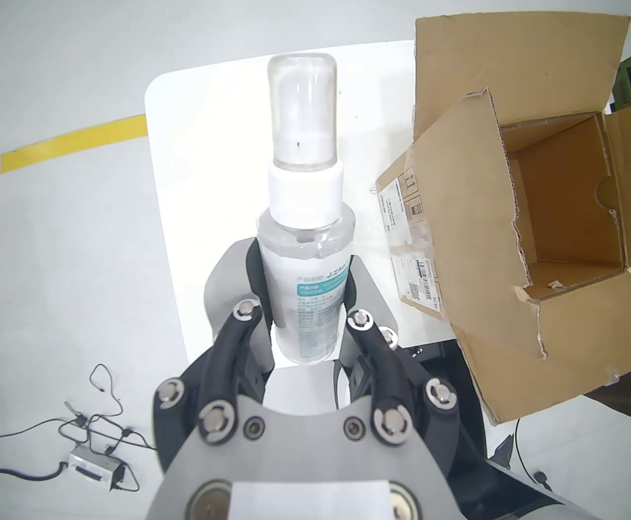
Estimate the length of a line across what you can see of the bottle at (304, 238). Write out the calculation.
Actual size ≈ 14.0 cm
Opposite edges: (296, 362), (317, 53)
Size in the image = √((317 - 296)² + (362 - 53)²) = 310 px
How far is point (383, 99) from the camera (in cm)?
43.6
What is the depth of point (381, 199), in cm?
43.0
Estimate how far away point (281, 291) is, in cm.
10.5
